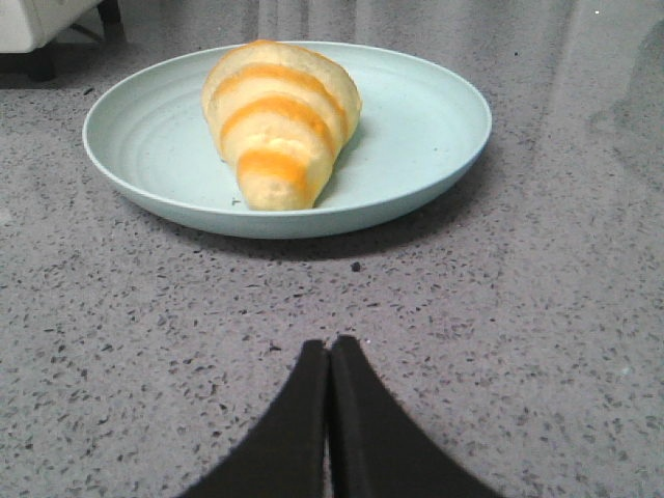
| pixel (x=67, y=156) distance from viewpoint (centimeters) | 27.4 |
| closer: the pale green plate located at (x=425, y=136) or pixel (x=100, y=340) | pixel (x=100, y=340) |
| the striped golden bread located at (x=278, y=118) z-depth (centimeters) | 22.6 |
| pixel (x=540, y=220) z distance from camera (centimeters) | 23.0 |
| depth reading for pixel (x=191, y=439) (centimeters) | 14.6 |
